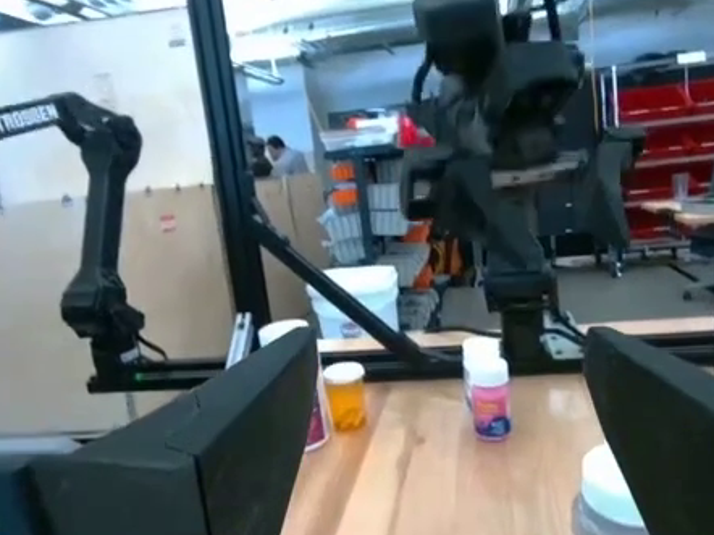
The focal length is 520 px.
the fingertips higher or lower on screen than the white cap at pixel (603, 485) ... higher
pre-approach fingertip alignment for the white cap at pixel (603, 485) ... 93 millimetres right / 146 millimetres down
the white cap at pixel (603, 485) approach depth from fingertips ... 110 millimetres
